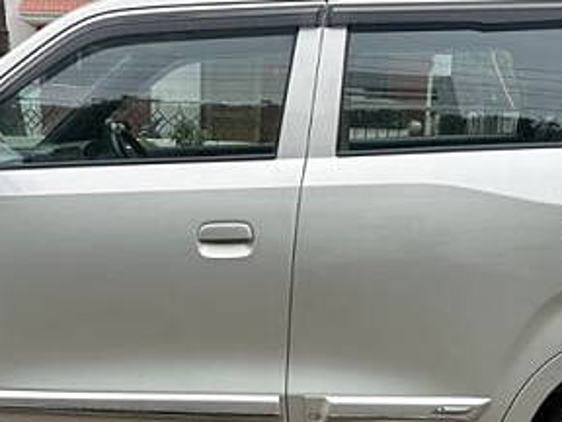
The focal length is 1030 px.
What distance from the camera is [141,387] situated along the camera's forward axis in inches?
139

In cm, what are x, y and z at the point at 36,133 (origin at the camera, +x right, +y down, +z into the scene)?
(-87, -27, 365)

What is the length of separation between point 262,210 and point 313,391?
0.63 m

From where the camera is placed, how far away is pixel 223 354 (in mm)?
3477

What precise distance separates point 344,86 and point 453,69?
1.22 feet

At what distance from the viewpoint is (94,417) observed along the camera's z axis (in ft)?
11.7

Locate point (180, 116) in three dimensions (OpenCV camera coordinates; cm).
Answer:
(-35, -33, 363)

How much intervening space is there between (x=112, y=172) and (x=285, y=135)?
61cm

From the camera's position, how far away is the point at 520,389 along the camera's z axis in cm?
337

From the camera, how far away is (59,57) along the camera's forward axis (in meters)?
3.66

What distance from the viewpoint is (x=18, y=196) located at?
3523 millimetres

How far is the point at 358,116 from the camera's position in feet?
11.4

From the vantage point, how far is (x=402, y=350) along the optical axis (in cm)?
339

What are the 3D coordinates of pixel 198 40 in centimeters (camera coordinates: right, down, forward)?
(-29, -60, 364)

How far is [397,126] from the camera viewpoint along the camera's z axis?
347cm

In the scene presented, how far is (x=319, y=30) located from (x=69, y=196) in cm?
103

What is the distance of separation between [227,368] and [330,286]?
460 millimetres

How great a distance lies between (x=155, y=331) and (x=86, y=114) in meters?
0.82
